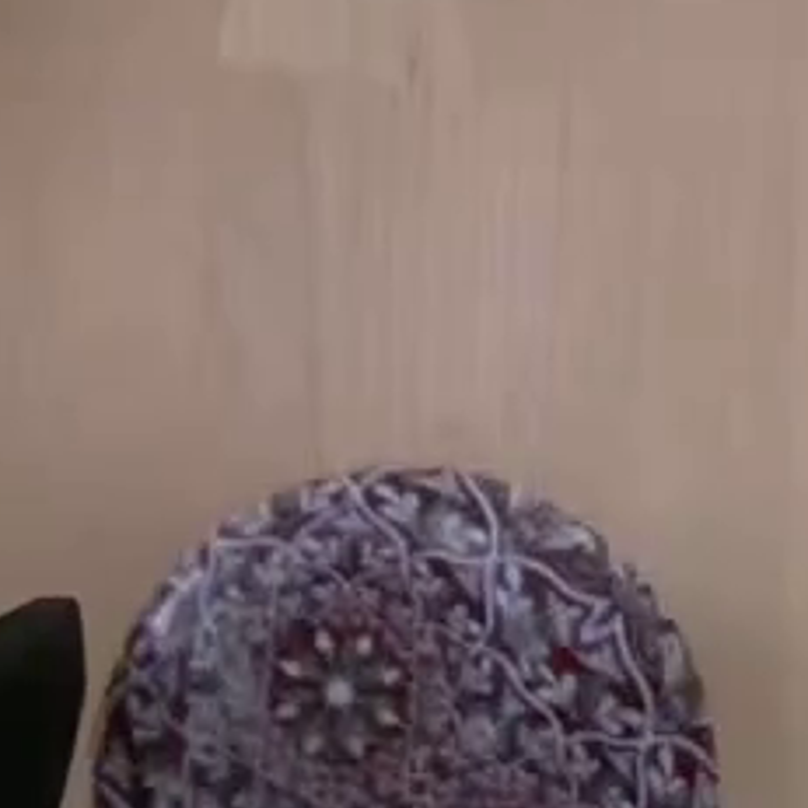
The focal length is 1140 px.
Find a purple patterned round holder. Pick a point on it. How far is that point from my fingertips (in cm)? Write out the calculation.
Where the fingertips would meet: at (490, 654), depth ≈ 10.9 cm
Purple patterned round holder: at (404, 764), depth ≈ 10.7 cm
Ahead = object depth − fingertip depth = 10.7 − 10.9 = -0.2 cm
Right of the fingertips ≈ -0.8 cm
Down from the fingertips ≈ 1.0 cm
Total distance = √(ahead² + right² + down²) = √((-0.2)² + (-0.8)² + 1.0²) = 1.3 cm
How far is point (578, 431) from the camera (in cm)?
15.2
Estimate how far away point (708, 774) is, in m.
0.11
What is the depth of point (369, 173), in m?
0.15
